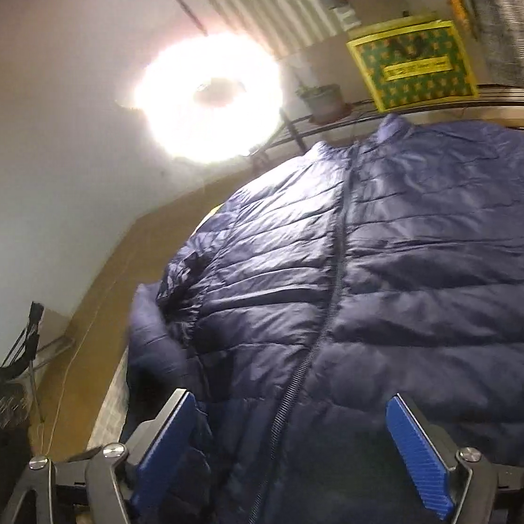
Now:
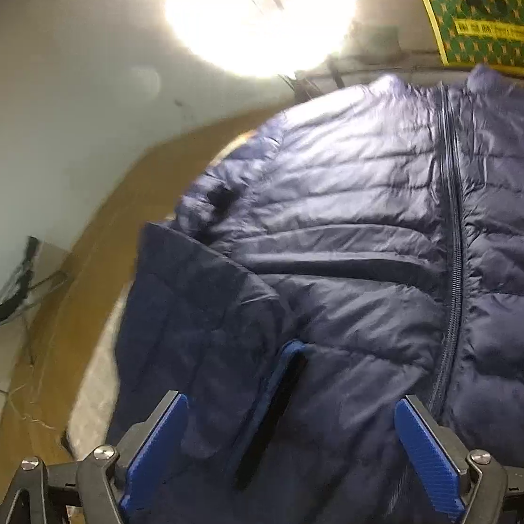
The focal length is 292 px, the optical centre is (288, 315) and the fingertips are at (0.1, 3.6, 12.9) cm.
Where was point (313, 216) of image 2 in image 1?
[252, 269]
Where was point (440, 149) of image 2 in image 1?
[340, 203]
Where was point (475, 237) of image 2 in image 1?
[350, 262]
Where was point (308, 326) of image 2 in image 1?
[240, 335]
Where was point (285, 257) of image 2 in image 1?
[233, 298]
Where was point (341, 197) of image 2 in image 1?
[272, 253]
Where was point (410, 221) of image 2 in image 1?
[310, 262]
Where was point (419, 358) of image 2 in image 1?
[300, 340]
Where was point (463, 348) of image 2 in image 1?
[327, 330]
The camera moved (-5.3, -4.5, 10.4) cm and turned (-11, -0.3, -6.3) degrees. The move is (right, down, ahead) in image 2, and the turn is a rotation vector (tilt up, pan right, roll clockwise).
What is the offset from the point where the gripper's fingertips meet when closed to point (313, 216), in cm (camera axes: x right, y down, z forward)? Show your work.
Match in image 1: (252, 269)
Lens distortion: small
Corrected for the turn = (252, 269) rotated by (11, 0.3, 6.3) degrees = (260, 205)
Parallax in x = 260 − 313 = -53 px
Pixels from centre = 260 − 288 = -28 px
Depth = (focal length × move right − pixels from centre × move ahead) ÷ parallax = (292 × (-5.3) − (-28) × 10.4) ÷ (-53) = (-1547.6 − (-291.2)) ÷ (-53) = -1256.4 ÷ (-53) = 23.7 cm
Right of the camera ≈ 2.1 cm
Down from the camera ≈ -8.4 cm
Offset = (right, down, depth) − fingertips = (2.1, -8.4, 23.7) − (0.1, 3.6, 12.9) = (2.0, -12.0, 10.8) cm
If I closed now, would that point be between the fingertips? no
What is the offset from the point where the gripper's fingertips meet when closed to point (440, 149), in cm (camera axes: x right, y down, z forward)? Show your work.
Match in image 1: (340, 203)
Lens distortion: too large to triangulate
Estimated depth ≈ 21.5 cm
Right of the camera ≈ 14.3 cm
Down from the camera ≈ -15.7 cm
Offset = (right, down, depth) − fingertips = (14.3, -15.7, 21.5) − (0.1, 3.6, 12.9) = (14.2, -19.3, 8.6) cm
If I closed now, would that point be between the fingertips? no
